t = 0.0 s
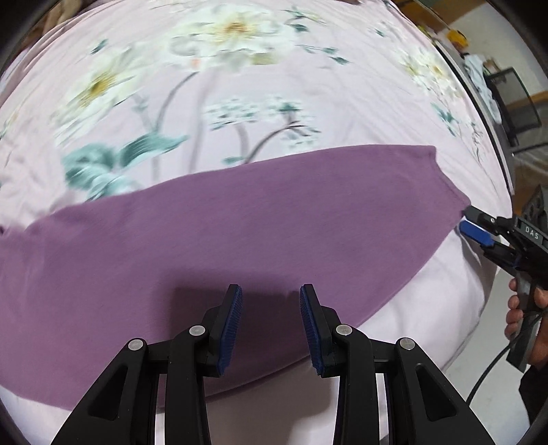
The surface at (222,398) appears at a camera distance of 106 mm.
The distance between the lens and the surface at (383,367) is 62 mm.
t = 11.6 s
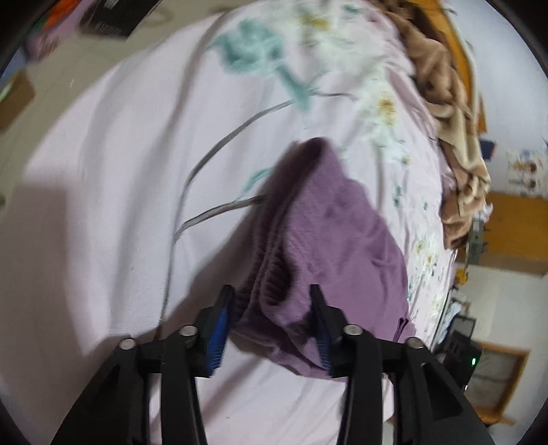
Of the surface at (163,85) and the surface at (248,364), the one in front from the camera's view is the surface at (163,85).
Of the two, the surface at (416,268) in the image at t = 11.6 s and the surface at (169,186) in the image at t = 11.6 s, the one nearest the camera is the surface at (169,186) in the image at t = 11.6 s.
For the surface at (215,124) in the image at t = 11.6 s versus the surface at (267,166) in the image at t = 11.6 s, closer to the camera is the surface at (215,124) in the image at t = 11.6 s.
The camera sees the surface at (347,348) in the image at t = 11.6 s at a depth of 69 mm.
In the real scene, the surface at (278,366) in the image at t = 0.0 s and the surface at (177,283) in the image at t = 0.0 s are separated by 85 mm, point to point.
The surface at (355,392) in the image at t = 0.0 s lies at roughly 45 mm from the camera.
